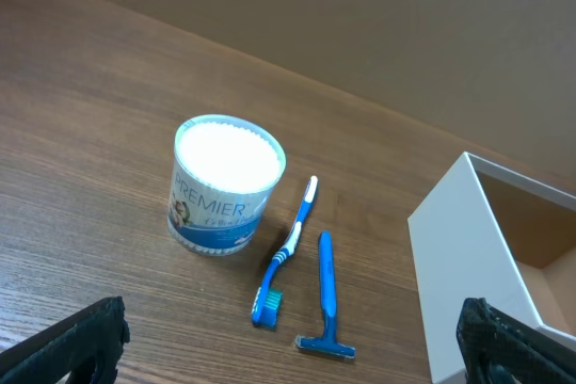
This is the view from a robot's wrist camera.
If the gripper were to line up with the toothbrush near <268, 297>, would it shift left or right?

Left

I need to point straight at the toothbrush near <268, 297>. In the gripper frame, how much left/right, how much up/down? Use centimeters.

Left by 1.9 centimeters; down by 10.8 centimeters

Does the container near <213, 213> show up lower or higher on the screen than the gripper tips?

Higher

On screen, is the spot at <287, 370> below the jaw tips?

Yes

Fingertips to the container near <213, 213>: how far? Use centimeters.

15.4 centimeters

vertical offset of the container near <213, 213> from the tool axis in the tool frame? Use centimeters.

Down by 4.6 centimeters

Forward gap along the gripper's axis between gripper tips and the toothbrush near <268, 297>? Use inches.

4.9 inches

